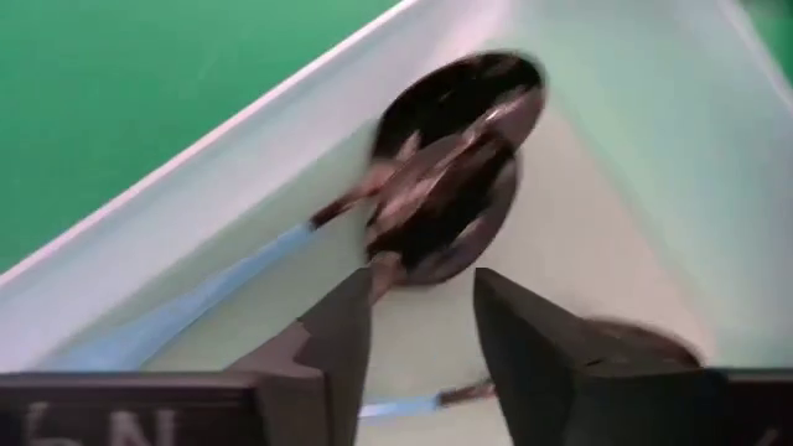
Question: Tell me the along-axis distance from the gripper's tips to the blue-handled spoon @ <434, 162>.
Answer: 2.5 cm

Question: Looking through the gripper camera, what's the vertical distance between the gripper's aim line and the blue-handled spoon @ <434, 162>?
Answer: Up: 2.9 cm

